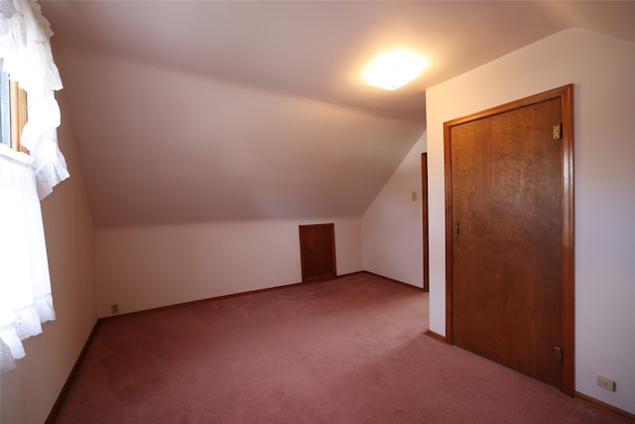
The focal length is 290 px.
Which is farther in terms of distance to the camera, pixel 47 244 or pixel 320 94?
pixel 320 94

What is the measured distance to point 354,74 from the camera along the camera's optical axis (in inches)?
87.4

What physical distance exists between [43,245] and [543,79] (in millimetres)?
2913

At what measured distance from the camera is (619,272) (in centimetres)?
160

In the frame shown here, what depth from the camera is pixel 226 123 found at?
2680 mm

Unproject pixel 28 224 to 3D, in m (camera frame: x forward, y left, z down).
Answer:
(1.21, 1.21, 0.05)

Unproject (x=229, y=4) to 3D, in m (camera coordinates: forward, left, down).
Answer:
(1.44, 0.44, -1.03)

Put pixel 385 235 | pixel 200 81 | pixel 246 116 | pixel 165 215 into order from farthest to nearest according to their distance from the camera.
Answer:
pixel 385 235 → pixel 165 215 → pixel 246 116 → pixel 200 81

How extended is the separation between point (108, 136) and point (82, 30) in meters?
1.03

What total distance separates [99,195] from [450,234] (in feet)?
11.2

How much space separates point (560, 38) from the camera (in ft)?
5.84

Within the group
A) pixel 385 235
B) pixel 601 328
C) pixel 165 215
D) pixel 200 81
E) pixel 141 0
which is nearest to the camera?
pixel 141 0

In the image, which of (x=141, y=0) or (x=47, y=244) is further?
(x=47, y=244)

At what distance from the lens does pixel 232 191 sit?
351cm

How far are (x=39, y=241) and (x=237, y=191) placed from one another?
7.62 feet

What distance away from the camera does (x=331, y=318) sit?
10.3 feet

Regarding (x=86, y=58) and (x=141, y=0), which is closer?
(x=141, y=0)

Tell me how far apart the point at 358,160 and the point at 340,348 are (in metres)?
2.31

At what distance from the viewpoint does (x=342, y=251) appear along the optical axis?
16.0ft

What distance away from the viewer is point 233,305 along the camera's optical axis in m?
3.64

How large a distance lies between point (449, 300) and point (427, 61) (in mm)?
1902

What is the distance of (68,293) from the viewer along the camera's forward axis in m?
2.11

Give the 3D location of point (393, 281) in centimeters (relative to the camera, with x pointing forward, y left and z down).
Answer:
(442, -116, 106)
